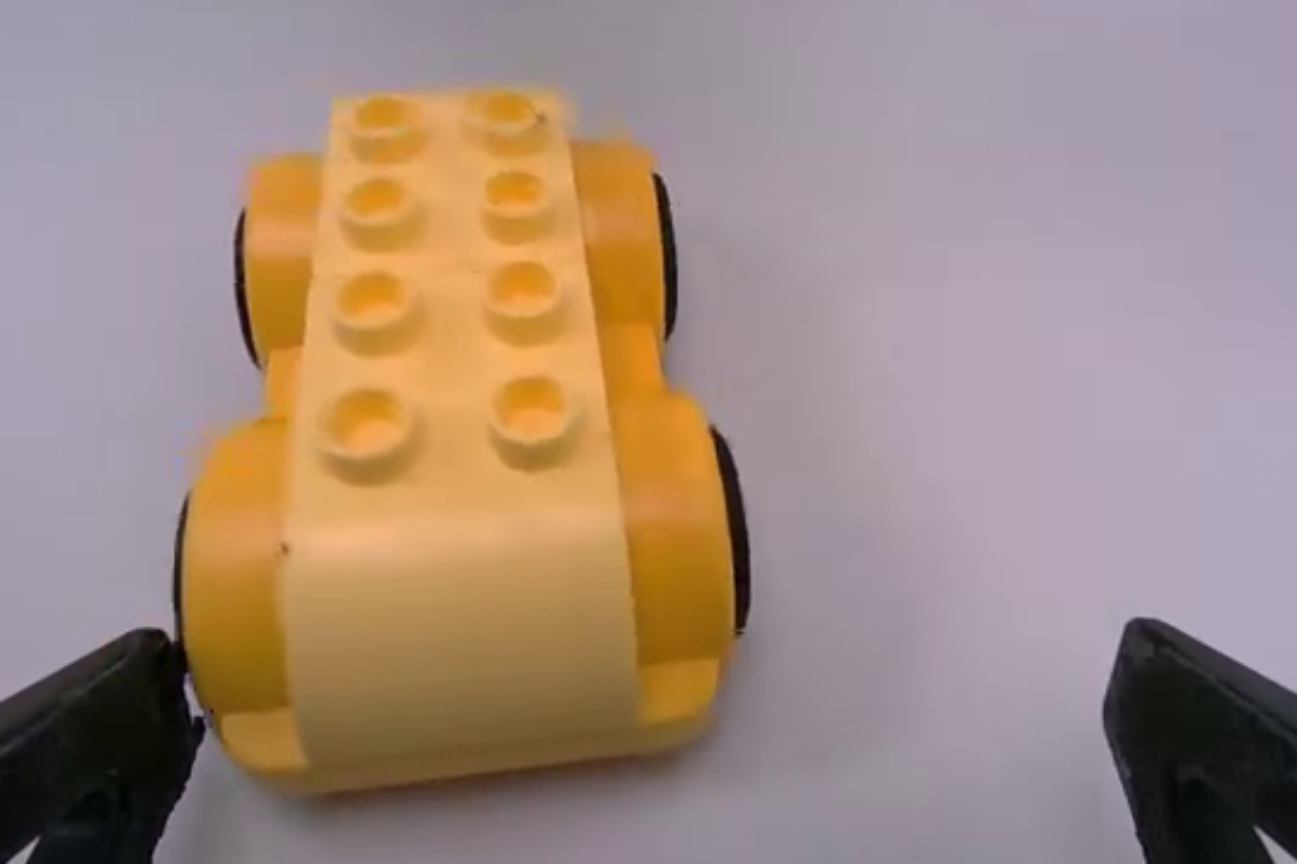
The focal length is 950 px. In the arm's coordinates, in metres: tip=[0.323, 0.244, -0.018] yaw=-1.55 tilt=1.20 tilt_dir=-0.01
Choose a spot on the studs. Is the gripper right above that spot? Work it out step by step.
Studs: pixel (531, 415)
Where the gripper would land: (648, 681)
Offset right in the picture ≈ -0.013 m
Offset up in the picture ≈ 0.020 m
Picture right, in the arm's axes = (cos(yaw), sin(yaw)) = (cos(-1.55), sin(-1.55)) = (0.021, -1.000)
Picture up, in the arm's axes = (-sin(yaw), cos(yaw)) = (1.000, 0.021)
Move = offset right × picture right + offset up × picture up = -0.013 × (0.021, -1.000) + 0.020 × (1.000, 0.021) = (0.020, 0.013) m
Target = tip + move = (0.323, 0.244) + (0.020, 0.013) = (0.343, 0.257) m
Length of the move = √(0.020² + 0.013²) = 0.024 m
Lined up (within 0.02 m)? 0.024 ≥ 0.02, so no
